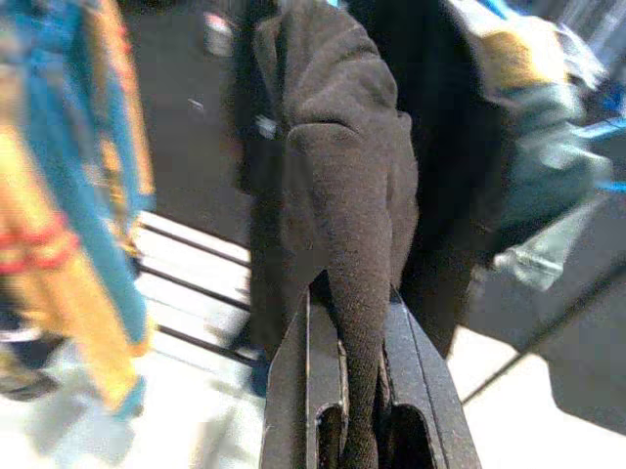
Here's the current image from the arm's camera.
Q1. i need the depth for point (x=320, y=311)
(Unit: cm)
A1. 7.7

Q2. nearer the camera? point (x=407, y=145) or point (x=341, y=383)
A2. point (x=341, y=383)

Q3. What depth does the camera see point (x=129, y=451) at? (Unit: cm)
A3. 74.7

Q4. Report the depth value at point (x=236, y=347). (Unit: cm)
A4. 89.5

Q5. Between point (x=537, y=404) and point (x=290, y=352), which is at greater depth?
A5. point (x=537, y=404)

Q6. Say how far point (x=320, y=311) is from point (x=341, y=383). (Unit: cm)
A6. 1.5

